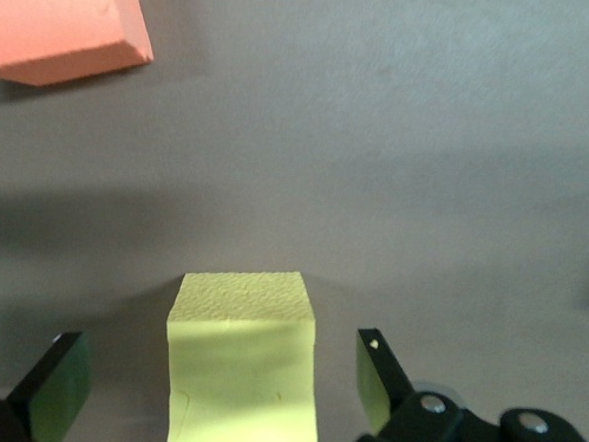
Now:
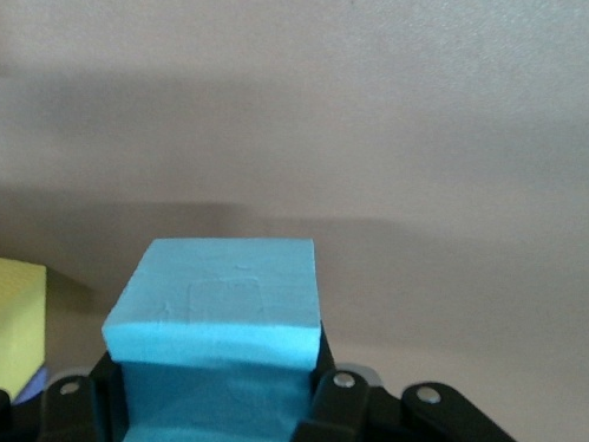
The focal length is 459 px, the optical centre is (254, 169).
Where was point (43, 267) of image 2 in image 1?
[297, 272]
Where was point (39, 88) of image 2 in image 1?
[281, 76]
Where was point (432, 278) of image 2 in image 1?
out of view
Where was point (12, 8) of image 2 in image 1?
[248, 1]
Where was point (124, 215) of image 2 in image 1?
[381, 194]
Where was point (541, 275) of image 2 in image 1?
out of view
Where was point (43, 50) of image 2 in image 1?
[282, 36]
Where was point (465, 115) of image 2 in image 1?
out of view
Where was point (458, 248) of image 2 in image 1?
out of view
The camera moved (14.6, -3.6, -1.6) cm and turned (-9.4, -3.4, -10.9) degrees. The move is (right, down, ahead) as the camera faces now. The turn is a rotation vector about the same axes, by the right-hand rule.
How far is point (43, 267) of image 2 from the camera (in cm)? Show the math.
Match in image 1: (297, 272)
Lens distortion: small
With the camera's turn undone = (297, 272) rotated by (9.4, 3.4, 10.9) degrees = (310, 205)
Shift in x = 310 - 43 = 267 px
Pixels from centre = 310 - 254 = 56 px
Depth = (focal length * move right - pixels from centre * move ahead) / shift = (459 * 14.6 - 56 * (-1.6)) / 267 = (6701.4 - (-89.6)) / 267 = 6791 / 267 = 25.4 cm
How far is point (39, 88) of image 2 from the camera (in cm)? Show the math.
Match in image 1: (281, 76)
Lens distortion: small
With the camera's turn undone = (281, 76) rotated by (9.4, 3.4, 10.9) degrees = (336, 4)
Shift in x = 336 - 39 = 297 px
Pixels from centre = 336 - 254 = 82 px
Depth = (focal length * move right - pixels from centre * move ahead) / shift = (459 * 14.6 - 82 * (-1.6)) / 297 = (6701.4 - (-131.2)) / 297 = 6832.6 / 297 = 23.0 cm
